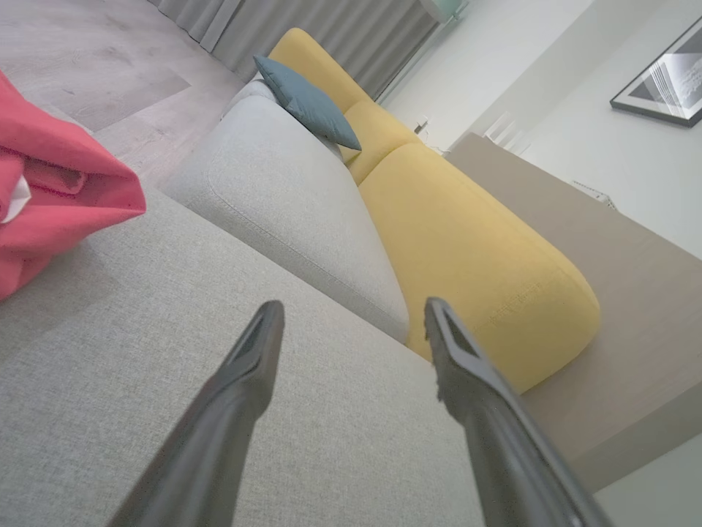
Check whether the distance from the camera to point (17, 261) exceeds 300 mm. no
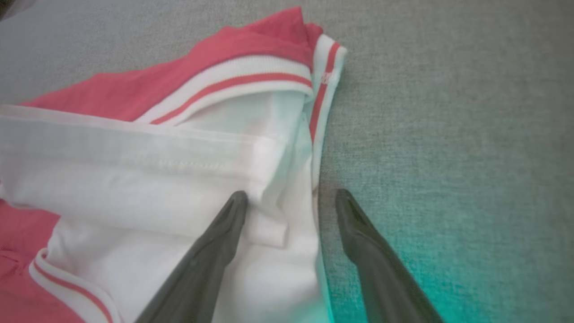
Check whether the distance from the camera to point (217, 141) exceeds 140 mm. no
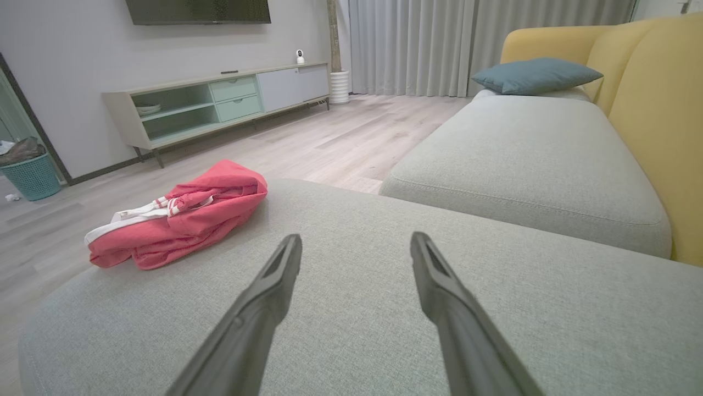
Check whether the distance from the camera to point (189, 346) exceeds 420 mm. no
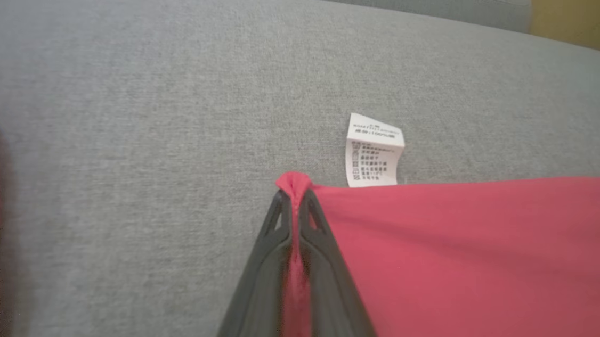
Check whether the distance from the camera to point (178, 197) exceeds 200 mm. no
